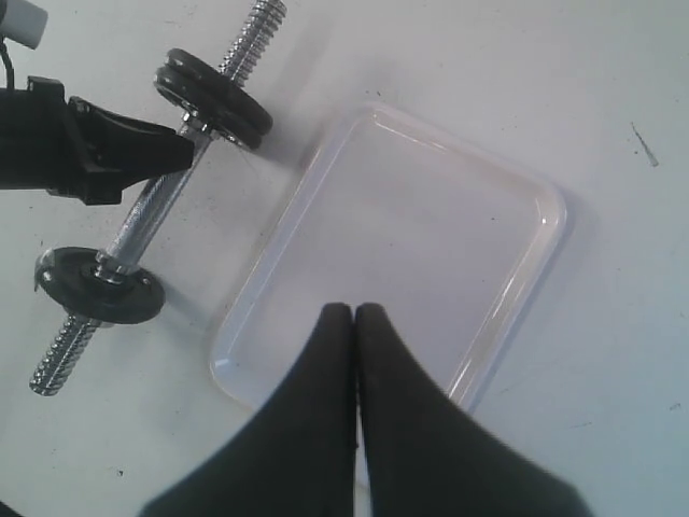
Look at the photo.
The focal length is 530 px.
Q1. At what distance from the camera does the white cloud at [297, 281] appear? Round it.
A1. I don't see any white cloud in this image.

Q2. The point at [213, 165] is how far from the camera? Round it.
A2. 48 centimetres

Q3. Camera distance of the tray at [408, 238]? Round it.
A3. 43 centimetres

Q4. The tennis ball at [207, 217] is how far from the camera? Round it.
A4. I don't see a tennis ball.

